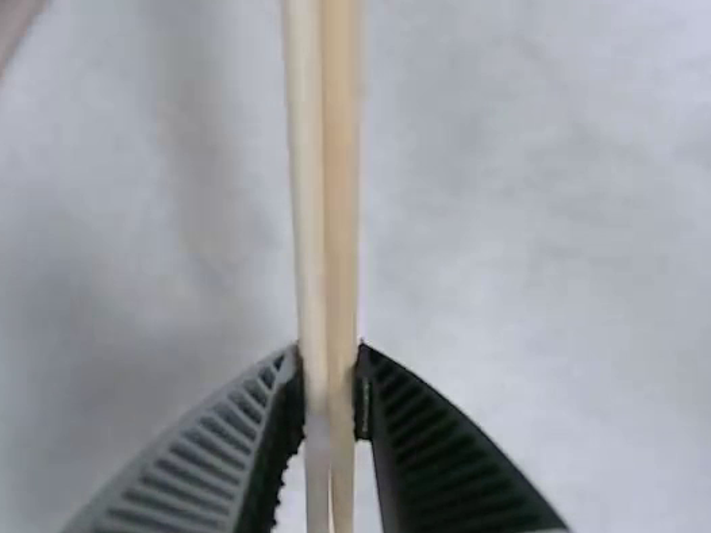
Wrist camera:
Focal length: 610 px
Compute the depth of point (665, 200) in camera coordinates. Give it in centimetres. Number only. 16.0
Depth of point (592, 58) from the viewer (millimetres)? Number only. 146
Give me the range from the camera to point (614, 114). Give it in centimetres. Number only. 15.1
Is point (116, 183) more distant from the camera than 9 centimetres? Yes.
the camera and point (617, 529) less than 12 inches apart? Yes.
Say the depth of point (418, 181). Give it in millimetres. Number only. 159
